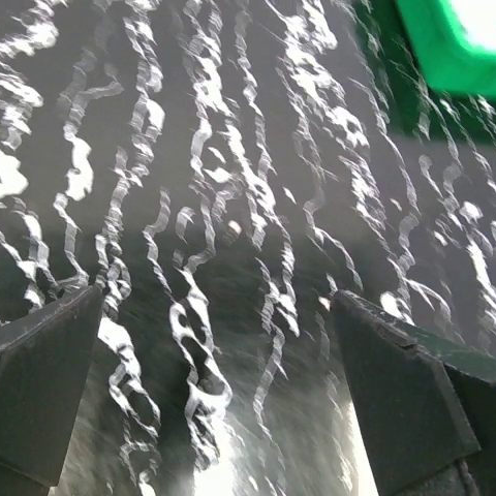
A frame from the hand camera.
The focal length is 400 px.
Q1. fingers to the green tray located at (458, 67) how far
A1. 0.407 m

